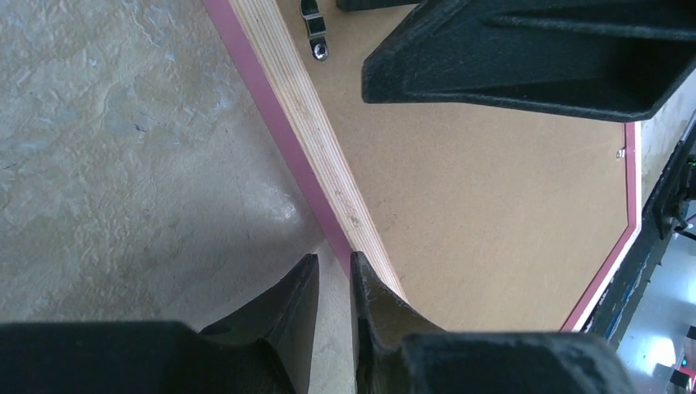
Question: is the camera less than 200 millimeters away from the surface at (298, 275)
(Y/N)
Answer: Y

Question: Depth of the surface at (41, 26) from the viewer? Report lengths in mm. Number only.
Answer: 96

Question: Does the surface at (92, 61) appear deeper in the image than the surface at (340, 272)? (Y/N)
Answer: N

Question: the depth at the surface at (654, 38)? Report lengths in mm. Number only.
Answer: 82

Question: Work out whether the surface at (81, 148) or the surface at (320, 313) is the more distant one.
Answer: surface at (320, 313)

